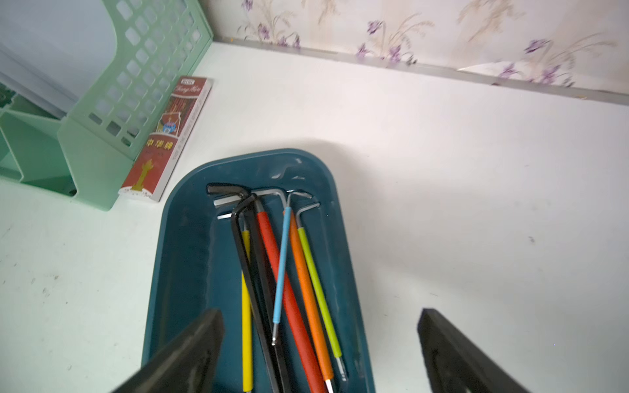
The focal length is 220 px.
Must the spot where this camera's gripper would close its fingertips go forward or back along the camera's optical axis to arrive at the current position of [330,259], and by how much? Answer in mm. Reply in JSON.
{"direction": "forward", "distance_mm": 144}

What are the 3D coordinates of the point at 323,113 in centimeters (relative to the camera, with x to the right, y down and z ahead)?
(1.4, -11.5, 33.1)

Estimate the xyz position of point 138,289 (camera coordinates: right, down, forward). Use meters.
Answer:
(-0.201, 0.100, 0.250)

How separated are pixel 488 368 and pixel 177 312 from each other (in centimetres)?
23.1

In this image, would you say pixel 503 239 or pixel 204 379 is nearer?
pixel 204 379

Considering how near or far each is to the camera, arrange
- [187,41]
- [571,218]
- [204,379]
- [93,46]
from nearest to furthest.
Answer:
1. [204,379]
2. [571,218]
3. [93,46]
4. [187,41]

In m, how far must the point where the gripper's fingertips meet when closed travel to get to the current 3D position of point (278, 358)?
0.140

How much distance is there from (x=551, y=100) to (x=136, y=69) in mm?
589

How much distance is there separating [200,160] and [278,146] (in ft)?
0.374

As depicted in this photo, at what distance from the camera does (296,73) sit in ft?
1.208

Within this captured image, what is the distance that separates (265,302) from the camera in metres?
0.222

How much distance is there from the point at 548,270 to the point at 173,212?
0.393 meters

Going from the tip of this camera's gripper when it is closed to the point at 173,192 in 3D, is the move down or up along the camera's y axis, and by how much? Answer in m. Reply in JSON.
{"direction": "up", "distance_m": 0.053}

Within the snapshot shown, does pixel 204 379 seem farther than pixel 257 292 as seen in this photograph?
No

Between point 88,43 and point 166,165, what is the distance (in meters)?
0.169

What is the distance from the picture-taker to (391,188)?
0.907 ft

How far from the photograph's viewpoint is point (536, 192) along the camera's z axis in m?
0.265

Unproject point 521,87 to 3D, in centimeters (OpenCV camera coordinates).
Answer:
(31.2, -15.1, 33.1)

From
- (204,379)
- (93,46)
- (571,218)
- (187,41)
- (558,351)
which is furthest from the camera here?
(187,41)

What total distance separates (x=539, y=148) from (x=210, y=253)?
43.3 cm

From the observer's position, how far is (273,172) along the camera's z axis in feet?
0.870

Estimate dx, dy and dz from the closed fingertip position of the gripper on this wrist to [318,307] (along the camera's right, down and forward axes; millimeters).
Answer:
(3, 54, 128)

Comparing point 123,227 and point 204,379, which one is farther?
point 123,227

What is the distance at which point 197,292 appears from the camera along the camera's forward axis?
23.1cm

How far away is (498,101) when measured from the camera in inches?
12.65

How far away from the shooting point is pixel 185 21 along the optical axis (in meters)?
0.361

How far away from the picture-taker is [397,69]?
359 millimetres
